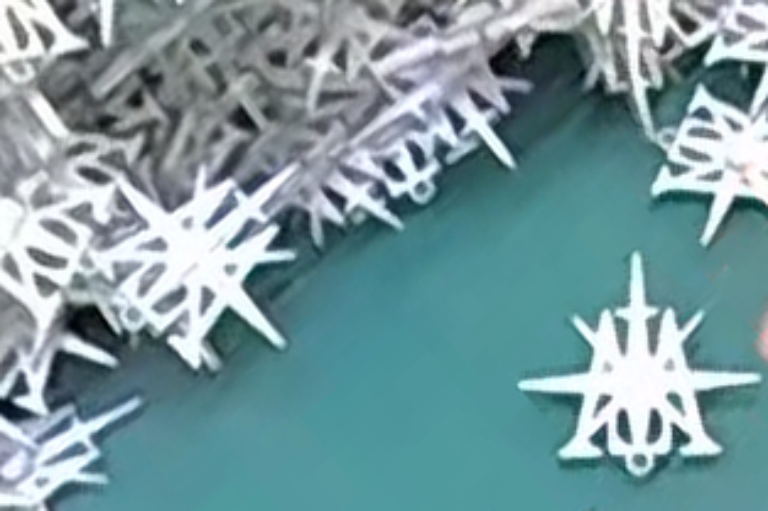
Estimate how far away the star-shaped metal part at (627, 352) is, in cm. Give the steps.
Opposite edges: (703, 311), (559, 459)
True size ≈ 3.8 cm
Size in the image = sqrt((703 - 559)^2 + (459 - 311)^2) = 206 px
Focal length ≈ 1830 px
Distance = focal length * true size / size in the image = 1830 * 3.8 / 206 = 33.8 cm
